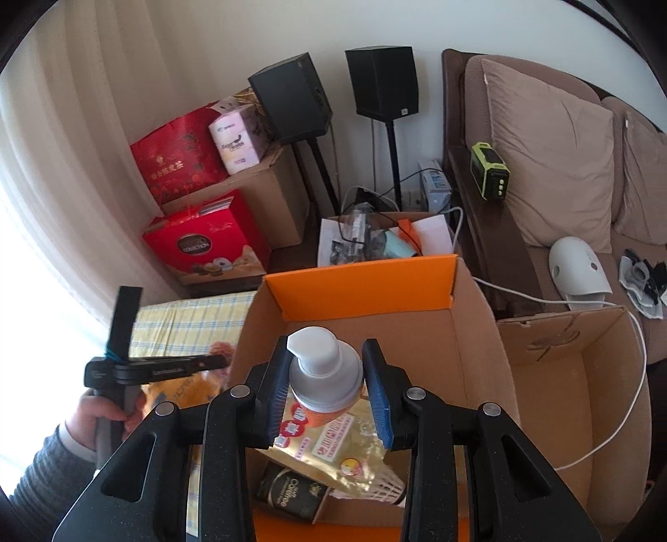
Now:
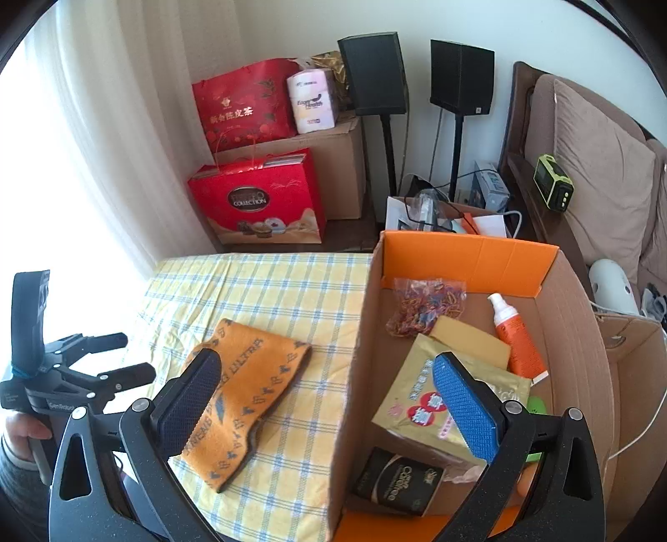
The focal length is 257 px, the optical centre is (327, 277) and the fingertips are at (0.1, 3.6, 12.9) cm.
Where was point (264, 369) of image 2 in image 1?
[196, 398]
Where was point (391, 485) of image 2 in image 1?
[282, 493]
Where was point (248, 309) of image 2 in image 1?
[188, 349]
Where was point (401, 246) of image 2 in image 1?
[287, 286]
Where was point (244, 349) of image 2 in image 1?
[182, 383]
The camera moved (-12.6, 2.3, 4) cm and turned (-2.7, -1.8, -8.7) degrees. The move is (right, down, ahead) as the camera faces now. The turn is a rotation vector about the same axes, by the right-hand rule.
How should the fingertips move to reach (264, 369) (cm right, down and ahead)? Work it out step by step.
Same point in image 1: (196, 398)
Lens distortion: too large to triangulate
Depth ≈ 27.2 cm
Right of the camera ≈ -7.0 cm
Down from the camera ≈ 10.5 cm
Offset = (right, down, depth) - fingertips = (-7.0, 10.5, 27.2) - (0.1, 3.6, 12.9) = (-7.1, 6.9, 14.3) cm
Between the fingers? no
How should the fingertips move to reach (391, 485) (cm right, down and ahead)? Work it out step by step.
Same point in image 1: (282, 493)
Lens distortion: too large to triangulate
Depth ≈ 16.2 cm
Right of the camera ≈ 5.6 cm
Down from the camera ≈ 17.9 cm
Offset = (right, down, depth) - fingertips = (5.6, 17.9, 16.2) - (0.1, 3.6, 12.9) = (5.5, 14.3, 3.3) cm
Between the fingers? no
